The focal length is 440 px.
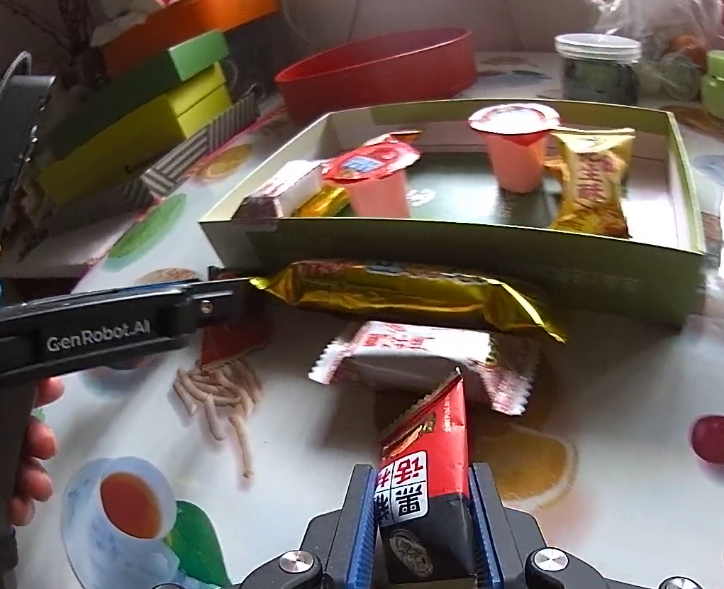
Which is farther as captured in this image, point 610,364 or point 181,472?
point 181,472

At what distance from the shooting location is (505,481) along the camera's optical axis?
0.385 ft

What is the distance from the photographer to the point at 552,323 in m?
0.133

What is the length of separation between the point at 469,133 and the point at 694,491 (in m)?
0.248

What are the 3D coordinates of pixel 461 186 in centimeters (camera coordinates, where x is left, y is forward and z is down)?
(-5.6, 24.5, -6.4)

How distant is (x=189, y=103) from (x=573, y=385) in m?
0.511

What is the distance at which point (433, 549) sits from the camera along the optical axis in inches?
3.32

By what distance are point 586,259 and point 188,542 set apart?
0.581 ft

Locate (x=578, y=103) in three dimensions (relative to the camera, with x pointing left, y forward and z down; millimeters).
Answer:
(-126, 225, -122)

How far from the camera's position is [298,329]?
0.198 meters

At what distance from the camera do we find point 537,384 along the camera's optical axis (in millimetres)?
138

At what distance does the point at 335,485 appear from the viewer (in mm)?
135

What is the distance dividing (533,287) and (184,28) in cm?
60.2

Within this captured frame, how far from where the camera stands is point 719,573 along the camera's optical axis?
71 mm

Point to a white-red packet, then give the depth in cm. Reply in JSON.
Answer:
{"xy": [419, 357], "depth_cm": 13.9}

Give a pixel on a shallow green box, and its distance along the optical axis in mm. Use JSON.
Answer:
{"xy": [476, 250], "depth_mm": 160}

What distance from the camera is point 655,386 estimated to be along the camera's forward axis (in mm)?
121

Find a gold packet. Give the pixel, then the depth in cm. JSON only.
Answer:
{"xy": [412, 296], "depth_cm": 15.9}

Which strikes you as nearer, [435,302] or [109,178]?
[435,302]

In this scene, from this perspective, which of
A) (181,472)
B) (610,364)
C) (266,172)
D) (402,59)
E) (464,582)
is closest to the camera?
(464,582)
